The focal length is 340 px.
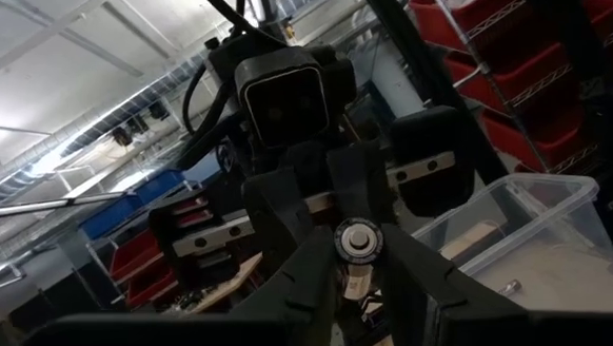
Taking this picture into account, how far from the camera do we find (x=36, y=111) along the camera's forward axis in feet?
11.72

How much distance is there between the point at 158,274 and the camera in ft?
11.25

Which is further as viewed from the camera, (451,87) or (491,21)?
(491,21)

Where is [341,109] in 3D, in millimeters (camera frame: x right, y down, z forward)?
(21, -38, 205)

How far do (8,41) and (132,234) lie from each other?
1.96 m

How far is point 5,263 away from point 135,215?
2247 millimetres

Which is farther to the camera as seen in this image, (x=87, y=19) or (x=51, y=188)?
(x=51, y=188)

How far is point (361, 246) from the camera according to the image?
0.09 meters

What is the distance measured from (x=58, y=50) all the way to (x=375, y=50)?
365.7cm

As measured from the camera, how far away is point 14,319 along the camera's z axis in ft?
13.31

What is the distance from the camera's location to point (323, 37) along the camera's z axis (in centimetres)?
473.6

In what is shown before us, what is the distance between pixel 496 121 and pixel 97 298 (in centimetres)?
444.3

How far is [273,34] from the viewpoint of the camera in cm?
24.7

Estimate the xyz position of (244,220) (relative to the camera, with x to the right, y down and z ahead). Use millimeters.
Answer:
(-34, 27, 190)

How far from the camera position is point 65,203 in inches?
157.68

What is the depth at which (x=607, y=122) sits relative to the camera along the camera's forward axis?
0.60 m

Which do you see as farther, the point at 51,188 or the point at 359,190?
the point at 51,188
